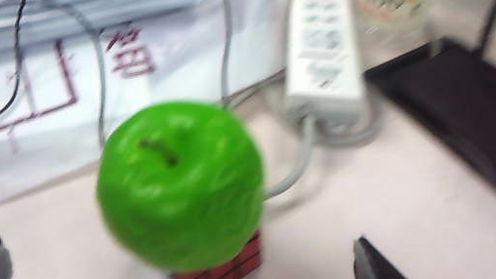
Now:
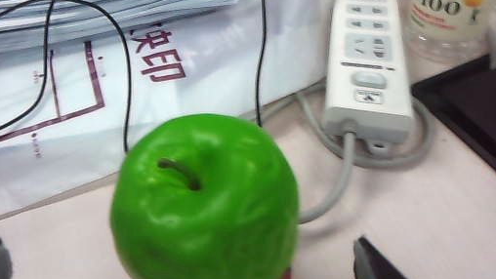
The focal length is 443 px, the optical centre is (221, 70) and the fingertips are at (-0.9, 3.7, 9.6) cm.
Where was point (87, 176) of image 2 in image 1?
[65, 167]
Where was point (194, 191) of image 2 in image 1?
[171, 166]
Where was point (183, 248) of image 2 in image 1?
[164, 213]
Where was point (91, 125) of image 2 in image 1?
[66, 120]
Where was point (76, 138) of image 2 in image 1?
[52, 132]
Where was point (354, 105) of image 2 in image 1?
[312, 91]
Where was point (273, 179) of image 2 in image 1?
[241, 152]
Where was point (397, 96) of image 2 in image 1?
[350, 82]
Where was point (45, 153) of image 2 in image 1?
[22, 148]
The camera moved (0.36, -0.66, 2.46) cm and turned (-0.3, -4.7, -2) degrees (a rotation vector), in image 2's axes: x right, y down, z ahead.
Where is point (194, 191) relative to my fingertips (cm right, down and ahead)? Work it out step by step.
Match in image 1: (171, 166)
Lens distortion: small
Corrected for the turn = (171, 166) rotated by (0.3, 4.7, 2) degrees = (204, 162)
Shift in y = 162 − 191 = -29 px
Pixels from centre = 162 − 70 = 92 px
Depth = (focal length × move down − pixels from centre × move ahead) ÷ shift = (443 × (-0.66) − 92 × 2.46) ÷ (-29) = (-292.38 − 226.32) ÷ (-29) = -518.7 ÷ (-29) = 17.9 cm
Right of the camera = (x − centre x) × depth ÷ focal length = (194 − 221) × 17.9 ÷ 443 = -1.1 cm
Down from the camera = (y − centre y) × depth ÷ focal length = (191 − 70) × 17.9 ÷ 443 = 4.9 cm
Offset = (right, down, depth) − fingertips = (-1.1, 4.9, 17.9) − (-0.9, 3.7, 9.6) = (-0.2, 1.2, 8.3) cm
Would closing now pinch that exact spot? no
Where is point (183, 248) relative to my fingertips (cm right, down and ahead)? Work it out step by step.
Match in image 1: (164, 213)
Lens distortion: small
Corrected for the turn = (164, 213) rotated by (0.3, 4.7, 2) degrees = (196, 208)
Shift in y = 208 − 248 = -40 px
Pixels from centre = 208 − 70 = 138 px
Depth = (focal length × move down − pixels from centre × move ahead) ÷ shift = (443 × (-0.66) − 138 × 2.46) ÷ (-40) = (-292.38 − 339.48) ÷ (-40) = -631.86 ÷ (-40) = 15.8 cm
Right of the camera = (x − centre x) × depth ÷ focal length = (183 − 221) × 15.8 ÷ 443 = -1.4 cm
Down from the camera = (y − centre y) × depth ÷ focal length = (248 − 70) × 15.8 ÷ 443 = 6.3 cm
Offset = (right, down, depth) − fingertips = (-1.4, 6.3, 15.8) − (-0.9, 3.7, 9.6) = (-0.5, 2.6, 6.2) cm
Would closing now pinch that exact spot? no
